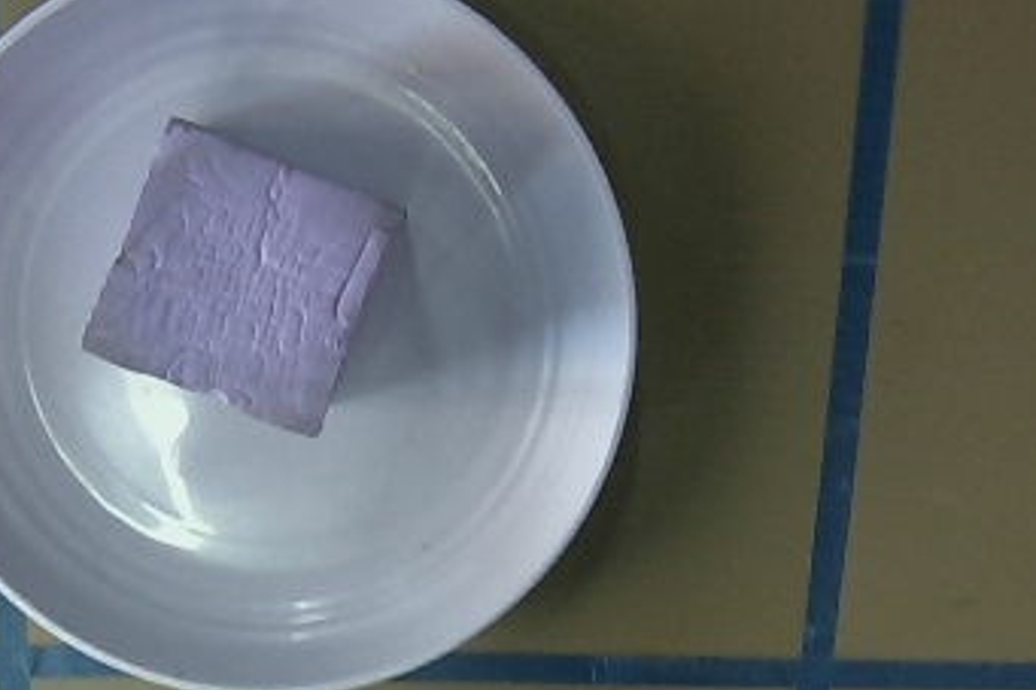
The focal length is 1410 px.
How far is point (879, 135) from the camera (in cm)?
37.8
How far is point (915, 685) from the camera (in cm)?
41.8
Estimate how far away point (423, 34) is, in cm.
35.6
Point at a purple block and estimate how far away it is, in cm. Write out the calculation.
Location: (238, 284)
Opposite edges: (130, 234), (356, 323)
Span in pixels = sqrt((356 - 130)^2 + (323 - 234)^2) = 243 px
True span ≈ 5.8 cm
Distance from the camera = focal length * true span / span in pixels = 1410 * 5.8 / 243 = 33.7 cm
